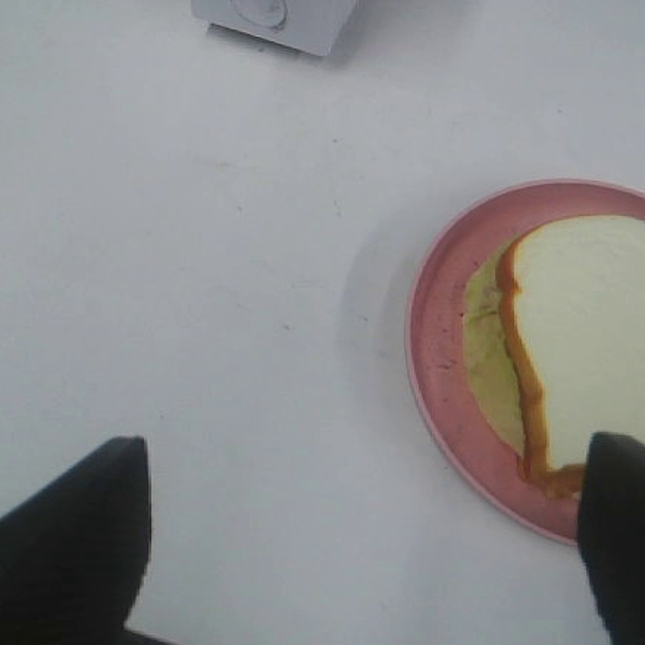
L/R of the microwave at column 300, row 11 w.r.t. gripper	Left.
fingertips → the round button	39 cm.
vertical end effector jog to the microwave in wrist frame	Up 8 cm.
